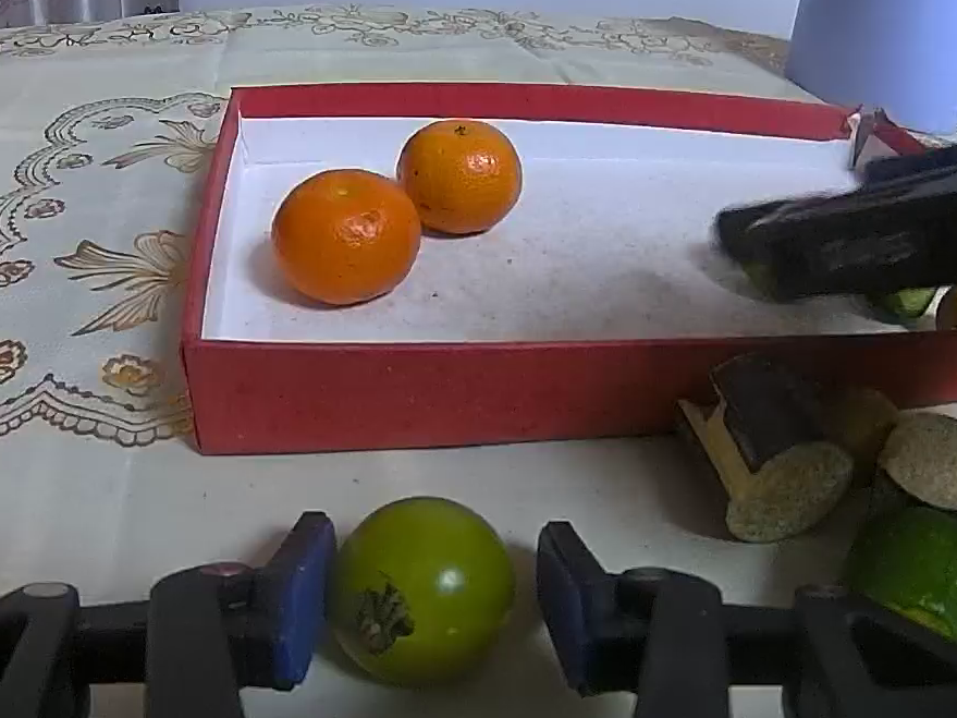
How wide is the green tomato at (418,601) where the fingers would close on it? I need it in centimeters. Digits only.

3.1

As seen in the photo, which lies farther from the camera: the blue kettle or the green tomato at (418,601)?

blue kettle

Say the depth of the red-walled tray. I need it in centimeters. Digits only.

25.9

